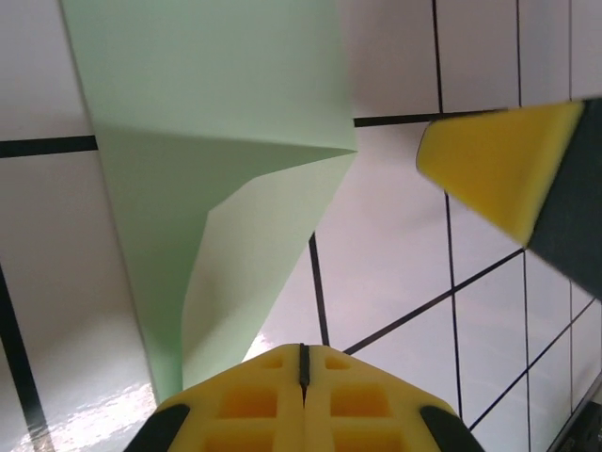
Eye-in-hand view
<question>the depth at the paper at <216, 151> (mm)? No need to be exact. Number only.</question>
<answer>124</answer>
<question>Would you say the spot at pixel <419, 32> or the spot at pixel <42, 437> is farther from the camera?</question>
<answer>spot at pixel <419, 32></answer>
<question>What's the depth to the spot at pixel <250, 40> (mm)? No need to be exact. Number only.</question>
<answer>129</answer>
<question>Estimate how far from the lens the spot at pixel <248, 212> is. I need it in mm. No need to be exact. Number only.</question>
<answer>133</answer>
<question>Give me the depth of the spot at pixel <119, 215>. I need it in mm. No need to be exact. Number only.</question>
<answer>107</answer>
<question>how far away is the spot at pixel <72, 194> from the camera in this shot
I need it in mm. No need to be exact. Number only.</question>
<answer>99</answer>
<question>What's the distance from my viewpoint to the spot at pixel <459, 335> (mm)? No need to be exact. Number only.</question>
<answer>227</answer>
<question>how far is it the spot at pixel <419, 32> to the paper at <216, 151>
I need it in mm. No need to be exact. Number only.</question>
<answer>129</answer>
